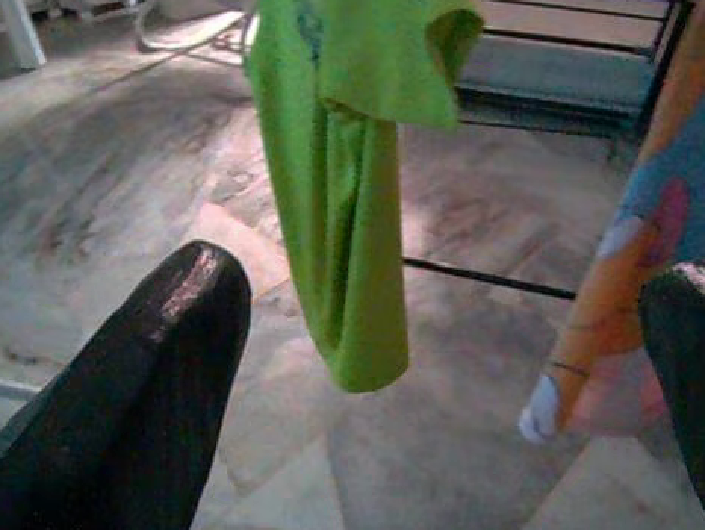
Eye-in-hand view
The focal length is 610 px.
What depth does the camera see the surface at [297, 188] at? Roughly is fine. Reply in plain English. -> The surface at [297, 188] sits 71 centimetres from the camera.
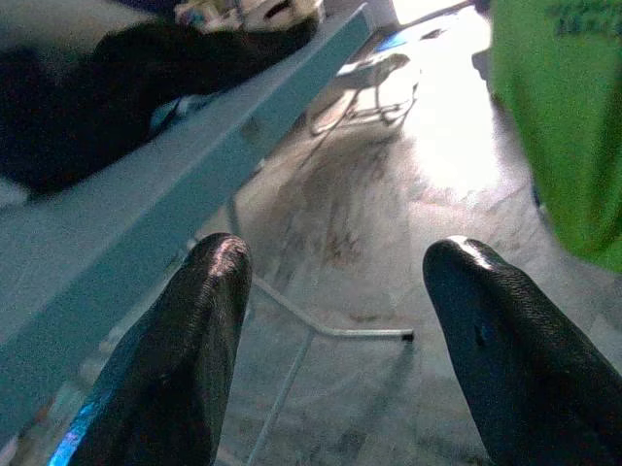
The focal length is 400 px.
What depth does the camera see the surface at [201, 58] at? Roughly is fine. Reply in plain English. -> The surface at [201, 58] sits 50 centimetres from the camera.
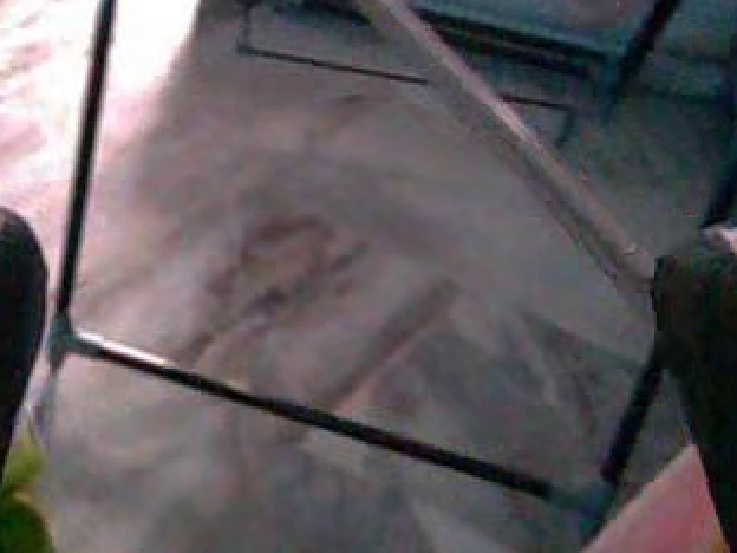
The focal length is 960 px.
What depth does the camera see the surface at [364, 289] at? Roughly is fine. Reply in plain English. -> The surface at [364, 289] sits 109 centimetres from the camera.
